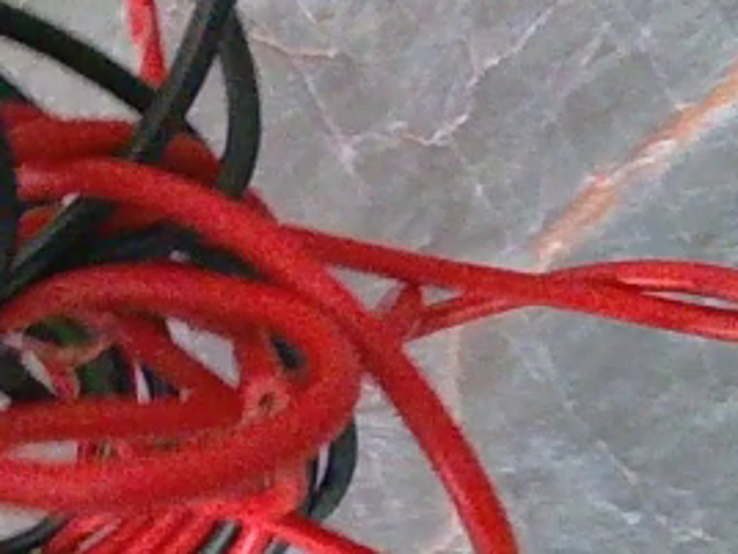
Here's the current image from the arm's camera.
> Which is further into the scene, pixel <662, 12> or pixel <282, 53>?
Pixel <282, 53>, I'd say.
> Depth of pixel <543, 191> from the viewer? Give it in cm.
Close to 18.7 centimeters.
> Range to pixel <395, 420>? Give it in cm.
Pixel <395, 420> sits about 22.0 centimeters away.
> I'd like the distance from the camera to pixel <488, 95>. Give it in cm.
Looks like 19.3 centimeters.
